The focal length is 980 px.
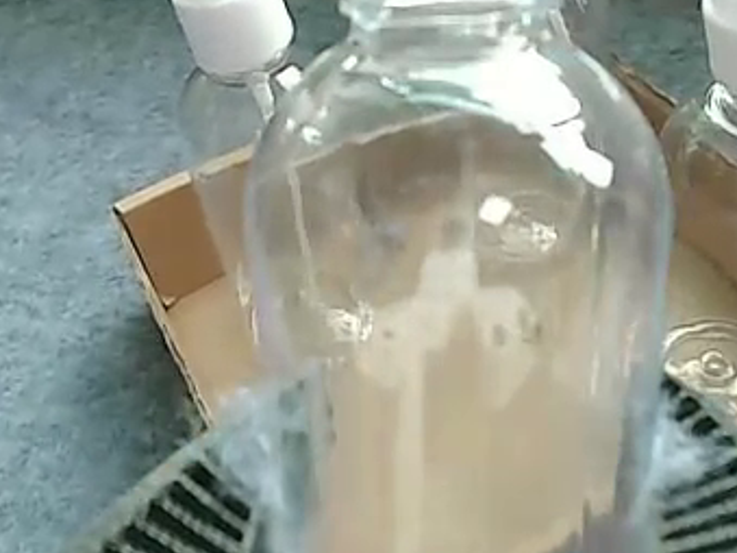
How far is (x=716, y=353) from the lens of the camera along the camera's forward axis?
26.8cm

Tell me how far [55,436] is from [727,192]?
0.636 feet

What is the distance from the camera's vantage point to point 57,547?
26.0 cm

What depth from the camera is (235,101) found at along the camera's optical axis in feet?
0.712

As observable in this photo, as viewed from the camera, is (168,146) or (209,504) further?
(168,146)

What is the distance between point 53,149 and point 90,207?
1.55 inches

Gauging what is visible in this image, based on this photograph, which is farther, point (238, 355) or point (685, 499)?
point (238, 355)

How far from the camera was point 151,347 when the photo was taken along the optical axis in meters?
0.301

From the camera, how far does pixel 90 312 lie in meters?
0.314

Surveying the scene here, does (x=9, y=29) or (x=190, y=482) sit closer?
(x=190, y=482)

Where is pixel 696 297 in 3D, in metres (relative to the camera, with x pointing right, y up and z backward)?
(0.094, -0.006, -0.281)

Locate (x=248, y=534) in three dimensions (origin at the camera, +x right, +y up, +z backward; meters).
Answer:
(-0.013, -0.028, -0.107)

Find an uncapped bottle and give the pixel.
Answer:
[451, 342]

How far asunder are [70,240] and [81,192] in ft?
0.077

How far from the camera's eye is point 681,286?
0.284m

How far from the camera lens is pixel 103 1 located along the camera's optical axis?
434 mm

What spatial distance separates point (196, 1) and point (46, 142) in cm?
19.7

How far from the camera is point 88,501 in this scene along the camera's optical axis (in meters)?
0.268
